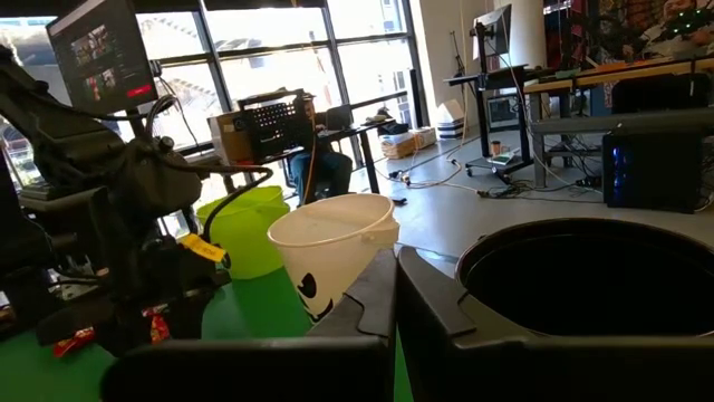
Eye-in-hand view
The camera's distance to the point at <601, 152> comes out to 2.43 meters.
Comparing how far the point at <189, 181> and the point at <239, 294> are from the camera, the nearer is the point at <189, 181>.
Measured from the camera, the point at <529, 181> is 3.28 meters away.
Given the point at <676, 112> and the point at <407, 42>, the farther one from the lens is the point at <407, 42>.
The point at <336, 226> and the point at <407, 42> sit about 5.71 meters from each other.
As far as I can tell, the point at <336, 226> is 0.48 meters from the camera.
